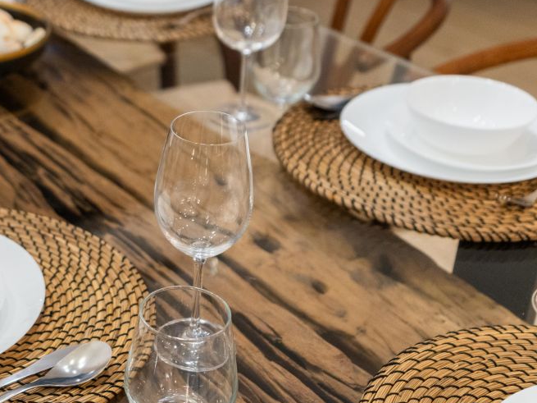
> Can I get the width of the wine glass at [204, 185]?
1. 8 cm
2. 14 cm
1
